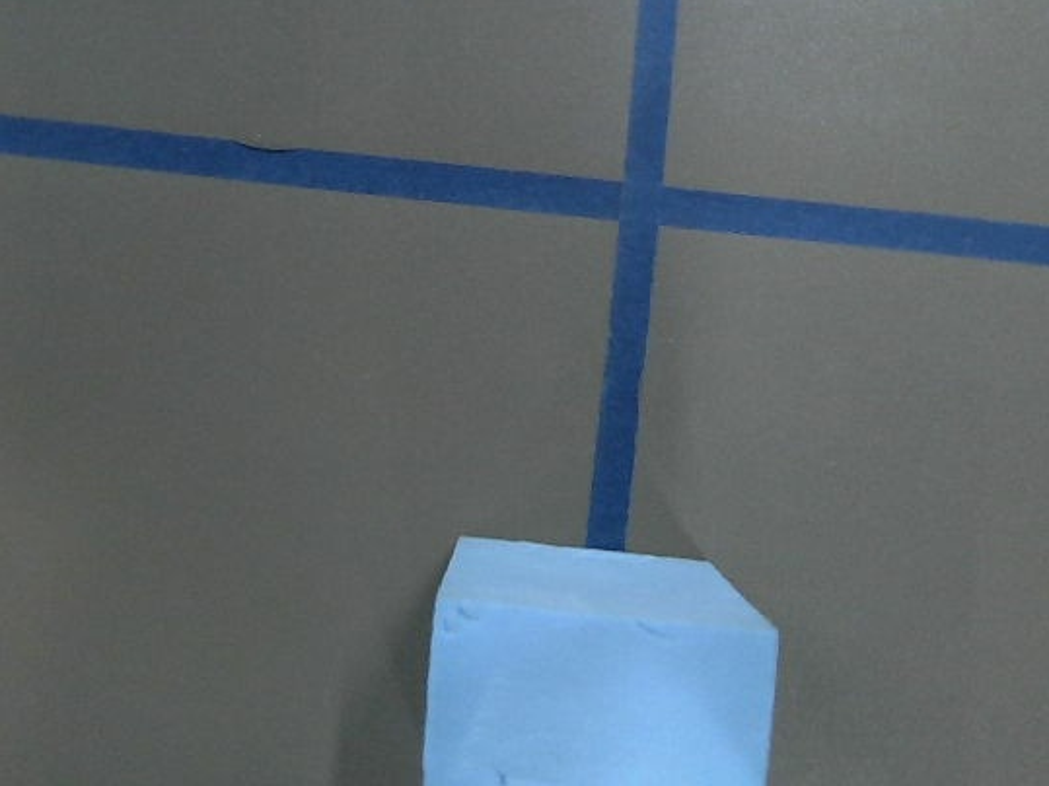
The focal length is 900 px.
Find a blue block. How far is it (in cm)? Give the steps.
Position in the image: (592, 668)
Edge pixels: (430, 660), (774, 684)
Size in the image = sqrt((774 - 430)**2 + (684 - 660)**2) = 345 px
Physical size ~ 6.0 cm
Distance = focal length * physical size / size in the image = 900 * 6.0 / 345 = 15.7 cm
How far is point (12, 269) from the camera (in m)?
0.221
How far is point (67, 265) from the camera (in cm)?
22.1
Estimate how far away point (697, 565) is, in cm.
20.8
